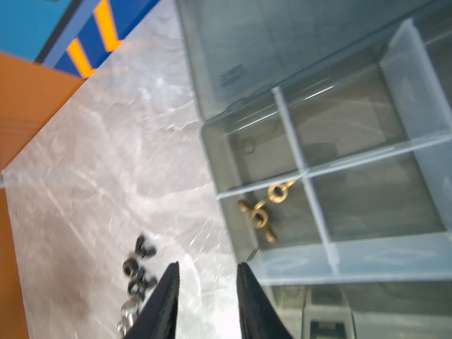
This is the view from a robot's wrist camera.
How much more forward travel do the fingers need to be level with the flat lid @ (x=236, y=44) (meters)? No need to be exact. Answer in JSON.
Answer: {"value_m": 0.18}
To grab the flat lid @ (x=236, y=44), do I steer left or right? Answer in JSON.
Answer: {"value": "right"}
